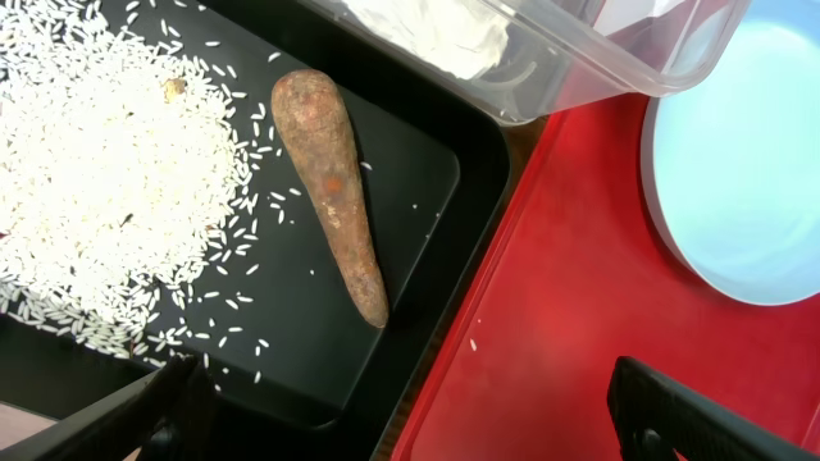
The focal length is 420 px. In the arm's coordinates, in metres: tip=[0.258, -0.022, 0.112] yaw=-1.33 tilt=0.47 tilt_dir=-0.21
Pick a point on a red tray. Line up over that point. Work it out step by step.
Red tray: pixel (584, 296)
Spot straight below the gripper: (359, 294)
Gap right in the picture: about 0.134 m
Gap up in the picture: about -0.009 m
Picture right, in the arm's axes = (cos(yaw), sin(yaw)) = (cos(-1.33), sin(-1.33)) = (0.238, -0.971)
Picture up, in the arm's axes = (-sin(yaw), cos(yaw)) = (0.971, 0.238)
Move = gap right * picture right + gap up * picture up = 0.134 * (0.238, -0.971) + (-0.009) * (0.971, 0.238) = (0.023, -0.132) m
Target = tip + move = (0.258, -0.022) + (0.023, -0.132) = (0.281, -0.154) m
Length of the move = sqrt(0.023^2 + (-0.132)^2) = 0.134 m
Lined up to begin with (within 0.02 m)? 0.134 >= 0.02, so no
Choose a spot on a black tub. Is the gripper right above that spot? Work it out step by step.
Black tub: pixel (311, 415)
Spot straight below the gripper: (359, 294)
Gap right in the picture: about -0.023 m
Gap up in the picture: about -0.065 m
Picture right, in the arm's axes = (cos(yaw), sin(yaw)) = (cos(-1.33), sin(-1.33)) = (0.238, -0.971)
Picture up, in the arm's axes = (-sin(yaw), cos(yaw)) = (0.971, 0.238)
Move = gap right * picture right + gap up * picture up = -0.023 * (0.238, -0.971) + (-0.065) * (0.971, 0.238) = (-0.069, 0.007) m
Target = tip + move = (0.258, -0.022) + (-0.069, 0.007) = (0.189, -0.015) m
Length of the move = sqrt((-0.069)^2 + 0.007^2) = 0.069 m
Lined up (within 0.02 m)? 0.069 >= 0.02, so no
